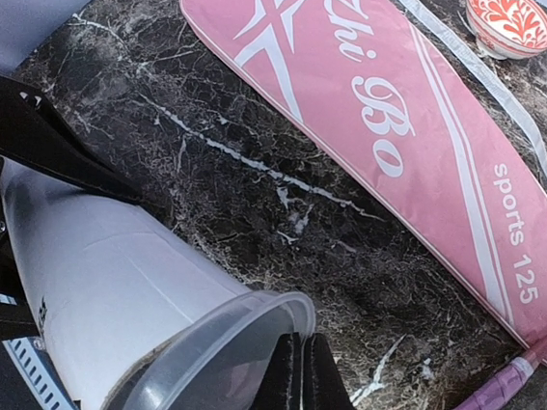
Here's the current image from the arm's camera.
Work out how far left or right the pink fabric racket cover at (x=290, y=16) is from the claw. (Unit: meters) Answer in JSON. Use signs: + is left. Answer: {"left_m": 0.012}
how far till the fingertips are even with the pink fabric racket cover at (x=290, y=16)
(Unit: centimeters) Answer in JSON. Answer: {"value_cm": 33.5}
